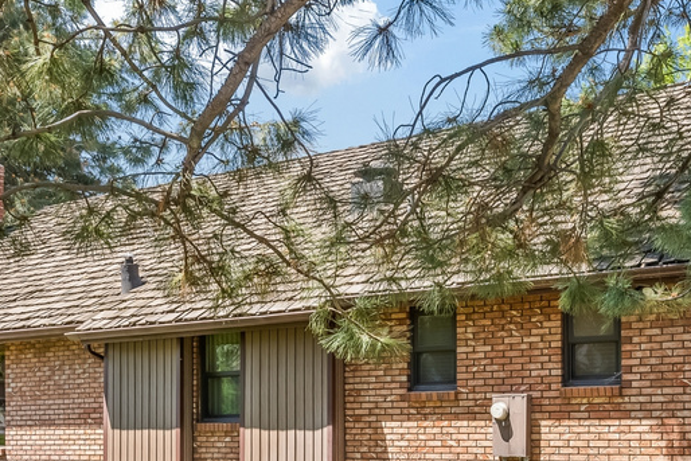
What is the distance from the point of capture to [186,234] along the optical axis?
7.35m

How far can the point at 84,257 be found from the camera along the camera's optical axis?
1689cm

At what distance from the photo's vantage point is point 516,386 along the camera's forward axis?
10.6 m

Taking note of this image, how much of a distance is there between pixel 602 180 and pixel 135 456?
28.6ft

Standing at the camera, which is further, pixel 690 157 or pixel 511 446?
pixel 511 446

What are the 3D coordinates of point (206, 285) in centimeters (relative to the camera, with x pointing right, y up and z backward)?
(-101, -41, -745)

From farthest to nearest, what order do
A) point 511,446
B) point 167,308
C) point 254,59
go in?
point 167,308 → point 511,446 → point 254,59

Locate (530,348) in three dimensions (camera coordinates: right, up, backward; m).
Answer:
(1.97, -1.26, -10.58)

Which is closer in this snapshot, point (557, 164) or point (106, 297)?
point (557, 164)

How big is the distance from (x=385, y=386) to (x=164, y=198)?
5.76 meters

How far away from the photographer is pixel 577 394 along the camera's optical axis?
10191 mm

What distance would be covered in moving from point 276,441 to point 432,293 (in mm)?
5992

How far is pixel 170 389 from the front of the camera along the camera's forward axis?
527 inches

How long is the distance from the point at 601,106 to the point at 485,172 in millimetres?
1164

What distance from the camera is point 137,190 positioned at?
21.8ft

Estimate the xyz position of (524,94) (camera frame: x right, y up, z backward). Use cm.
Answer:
(116, 88, -651)

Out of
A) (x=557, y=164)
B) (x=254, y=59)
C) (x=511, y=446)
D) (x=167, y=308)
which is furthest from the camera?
(x=167, y=308)

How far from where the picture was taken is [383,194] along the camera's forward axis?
6438mm

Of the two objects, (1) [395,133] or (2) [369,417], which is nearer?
(1) [395,133]

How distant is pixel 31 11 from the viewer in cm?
785

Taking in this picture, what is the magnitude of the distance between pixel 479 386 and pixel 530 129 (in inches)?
197

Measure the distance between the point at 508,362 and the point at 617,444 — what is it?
1.48 meters

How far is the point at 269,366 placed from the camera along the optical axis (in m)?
12.5
